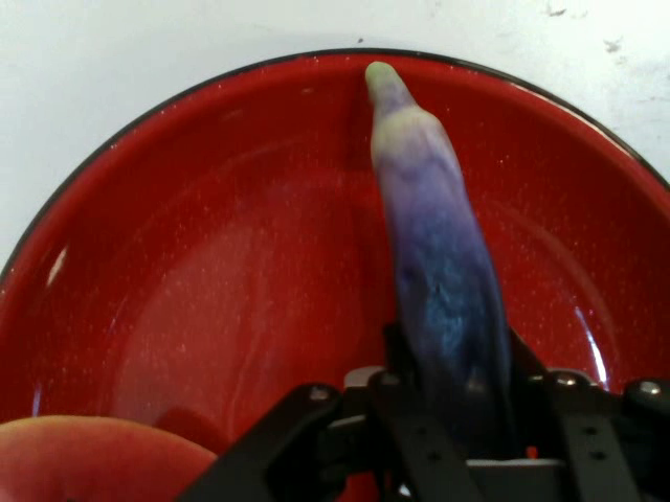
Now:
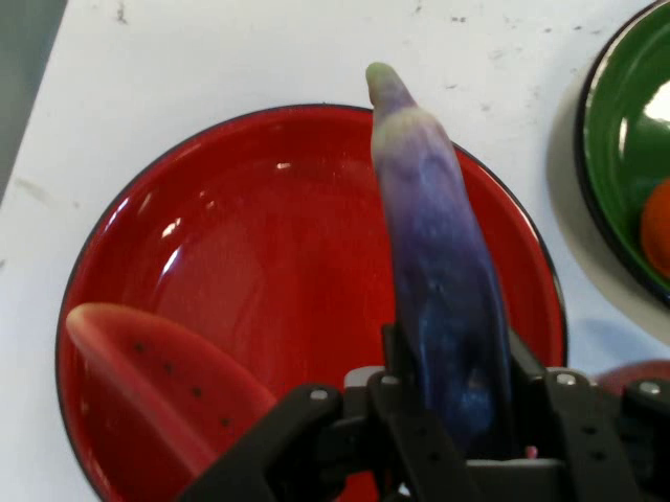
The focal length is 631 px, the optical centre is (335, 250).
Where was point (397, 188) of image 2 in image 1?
moved
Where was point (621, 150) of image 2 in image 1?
out of view
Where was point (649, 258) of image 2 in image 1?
out of view
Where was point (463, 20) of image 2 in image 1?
out of view
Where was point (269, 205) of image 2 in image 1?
[281, 208]
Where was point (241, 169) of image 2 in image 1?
[235, 154]
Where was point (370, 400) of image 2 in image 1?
on the gripper
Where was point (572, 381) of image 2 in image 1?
on the gripper
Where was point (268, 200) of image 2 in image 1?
[279, 200]
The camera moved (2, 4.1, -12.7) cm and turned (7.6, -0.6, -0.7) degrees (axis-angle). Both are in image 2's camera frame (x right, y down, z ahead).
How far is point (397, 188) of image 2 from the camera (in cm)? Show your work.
Match in image 1: it moved, so can't triangulate
Estimated depth ≈ 16.0 cm
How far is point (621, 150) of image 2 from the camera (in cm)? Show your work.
Match in image 1: out of view, so can't triangulate
Estimated depth ≈ 35.4 cm
